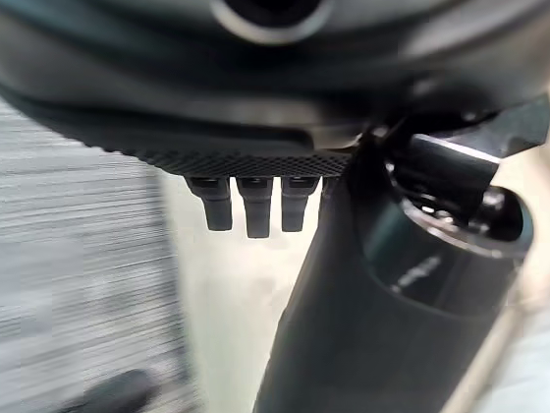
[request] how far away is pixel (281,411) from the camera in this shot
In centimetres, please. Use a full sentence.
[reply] The range from the camera to pixel (281,411) is 9.0 centimetres.
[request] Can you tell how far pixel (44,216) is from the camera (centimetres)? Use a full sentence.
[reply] Pixel (44,216) appears at a camera distance of 54.3 centimetres.
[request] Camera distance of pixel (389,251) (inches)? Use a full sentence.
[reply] From the viewpoint of this photo, pixel (389,251) is 2.5 inches away.
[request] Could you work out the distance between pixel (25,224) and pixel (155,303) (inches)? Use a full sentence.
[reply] The estimated distance from pixel (155,303) to pixel (25,224) is 10.2 inches.
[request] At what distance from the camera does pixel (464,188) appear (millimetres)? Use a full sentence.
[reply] Pixel (464,188) lies at roughly 62 millimetres from the camera.
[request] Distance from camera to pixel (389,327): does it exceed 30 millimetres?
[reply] yes
